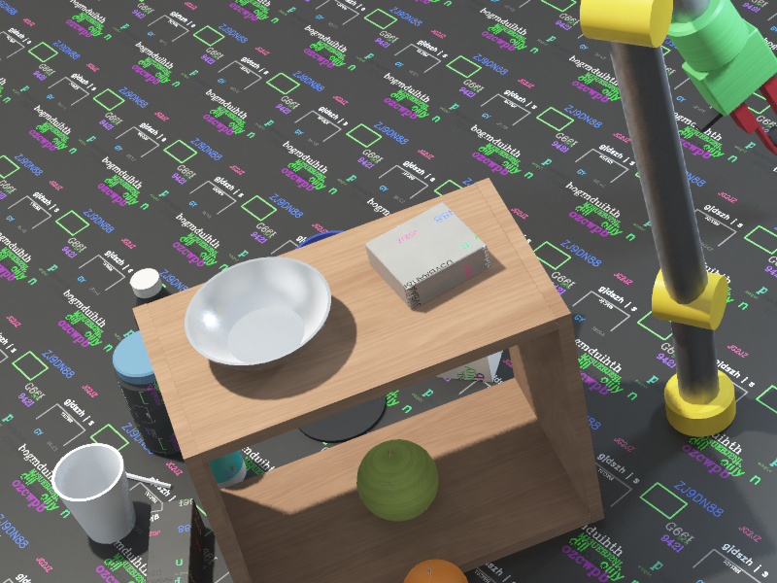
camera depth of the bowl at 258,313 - 1.6 m
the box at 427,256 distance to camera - 1.6 m
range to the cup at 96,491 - 1.9 m
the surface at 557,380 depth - 1.7 m
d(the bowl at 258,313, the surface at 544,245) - 0.5 m
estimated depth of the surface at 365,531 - 1.8 m
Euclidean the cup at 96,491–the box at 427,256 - 0.5 m
